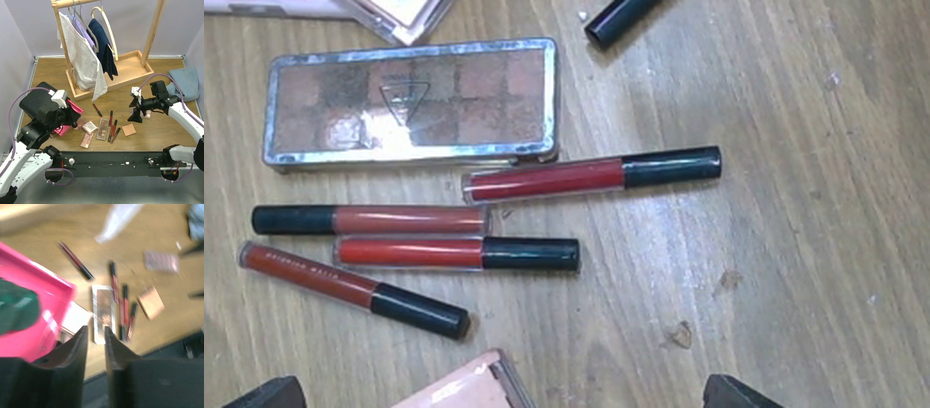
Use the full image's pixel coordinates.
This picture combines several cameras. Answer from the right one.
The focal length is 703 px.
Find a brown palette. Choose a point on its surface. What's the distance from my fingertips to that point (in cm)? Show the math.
Where the fingertips would meet: at (500, 394), depth: about 14.9 cm
Brown palette: at (412, 102), depth: about 30.0 cm
Ahead = object depth - fingertip depth = 30.0 - 14.9 = 15.1 cm
Right of the fingertips: about -4.4 cm
Down from the fingertips: about -10.5 cm
Straight-line distance = sqrt(ahead^2 + right^2 + down^2) = sqrt(15.1^2 + (-4.4)^2 + (-10.5)^2) = 18.9 cm
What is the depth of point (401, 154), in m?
0.297
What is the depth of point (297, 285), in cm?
30.0
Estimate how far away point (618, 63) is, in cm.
29.7
